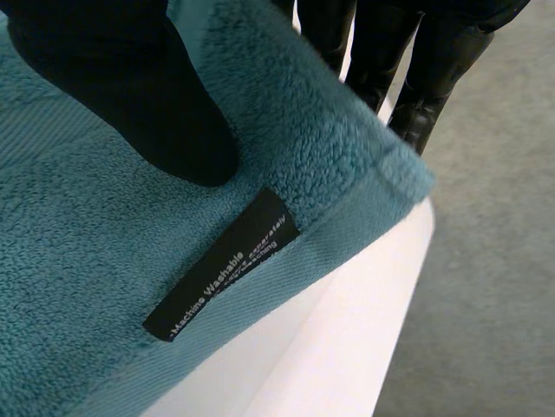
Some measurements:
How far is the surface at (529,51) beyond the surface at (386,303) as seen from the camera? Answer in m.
0.080m
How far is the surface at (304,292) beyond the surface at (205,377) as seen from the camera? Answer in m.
0.085m
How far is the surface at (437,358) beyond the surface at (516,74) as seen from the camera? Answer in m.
0.275m
